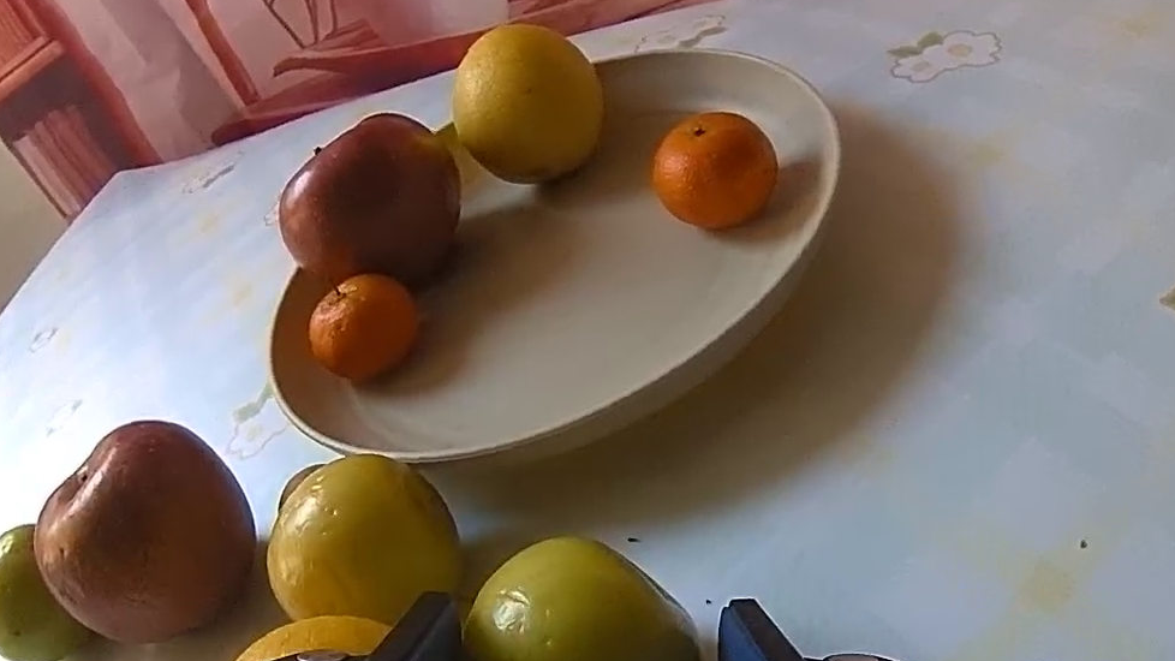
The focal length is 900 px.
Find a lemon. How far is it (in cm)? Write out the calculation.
Pixel: (526, 99)
Edges: (453, 97), (602, 109)
Span in the image = √((602 − 453)² + (109 − 97)²) = 149 px
Real span ≈ 5.3 cm
Depth = focal length × real span / span in the image = 900 × 5.3 / 149 = 32.0 cm
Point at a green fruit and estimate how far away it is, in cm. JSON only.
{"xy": [580, 657], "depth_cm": 13.0}
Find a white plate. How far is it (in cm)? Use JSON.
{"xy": [580, 310], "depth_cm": 27.3}
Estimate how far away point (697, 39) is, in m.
0.385
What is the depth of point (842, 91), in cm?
31.0
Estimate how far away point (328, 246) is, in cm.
28.5
